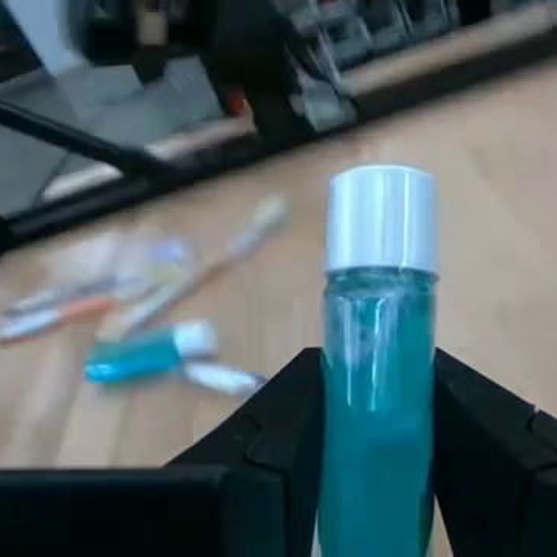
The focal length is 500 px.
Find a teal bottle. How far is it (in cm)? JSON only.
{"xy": [376, 494], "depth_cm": 7.9}
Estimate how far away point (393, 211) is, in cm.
8.9
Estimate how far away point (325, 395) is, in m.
0.085
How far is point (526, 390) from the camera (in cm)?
24.5
